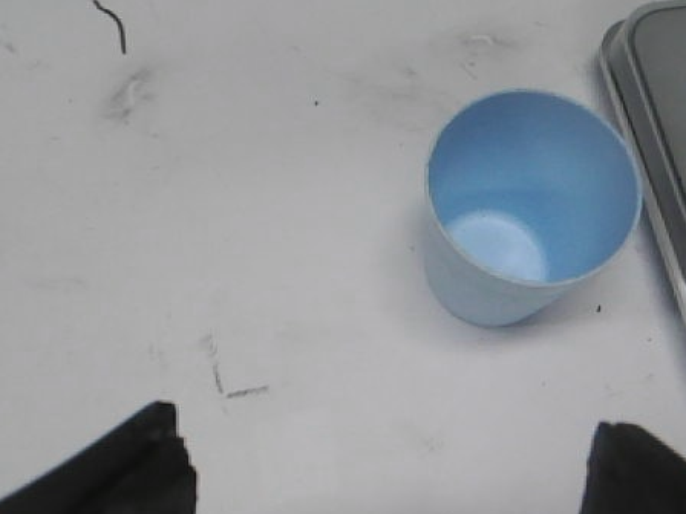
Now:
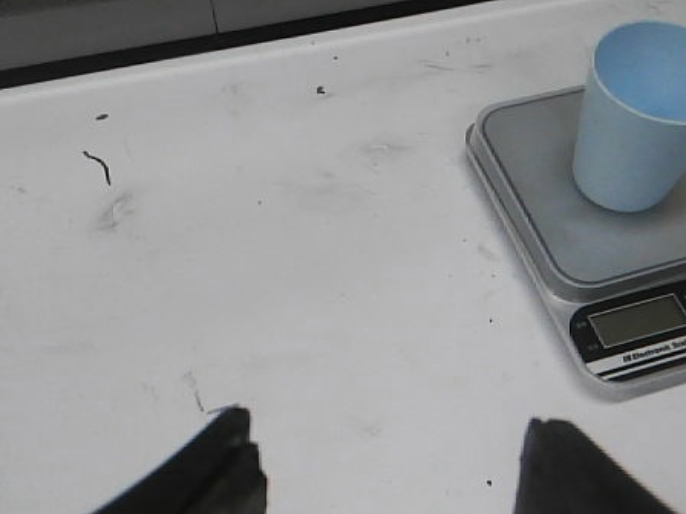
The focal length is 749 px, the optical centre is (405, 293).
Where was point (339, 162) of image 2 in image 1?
[425, 56]
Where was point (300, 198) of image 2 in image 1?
[370, 103]
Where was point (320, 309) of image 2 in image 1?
[382, 267]
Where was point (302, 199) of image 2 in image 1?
[372, 105]
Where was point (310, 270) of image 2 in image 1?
[373, 209]
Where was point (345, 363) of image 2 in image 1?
[406, 346]
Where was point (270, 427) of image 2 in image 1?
[305, 422]
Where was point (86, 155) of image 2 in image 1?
[97, 6]
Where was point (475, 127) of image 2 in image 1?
[621, 32]
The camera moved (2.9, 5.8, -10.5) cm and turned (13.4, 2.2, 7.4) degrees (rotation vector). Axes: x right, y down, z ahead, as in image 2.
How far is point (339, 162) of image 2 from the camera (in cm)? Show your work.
Match in image 1: (425, 56)
Lens distortion: small
With the camera's turn undone = (425, 56) rotated by (-13.4, -2.2, -7.4) degrees = (378, 239)
Parallax in y = 239 − 162 = 77 px
Pixels from centre = 239 − 293 = -54 px
Depth = (focal length × move down − pixels from centre × move ahead) / parallax = (749 × 5.8 − (-54) × (-10.5)) / 77 = (4344.2 − 567) / 77 = 3777.2 / 77 = 49.1 cm
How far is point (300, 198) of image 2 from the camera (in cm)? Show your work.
Match in image 1: (370, 103)
Lens distortion: small
With the camera's turn undone = (370, 103) rotated by (-13.4, -2.2, -7.4) degrees = (330, 289)
Parallax in y = 289 − 198 = 91 px
Pixels from centre = 289 − 293 = -4 px
Depth = (focal length × move down − pixels from centre × move ahead) / parallax = (749 × 5.8 − (-4) × (-10.5)) / 91 = (4344.2 − 42) / 91 = 4302.2 / 91 = 47.3 cm
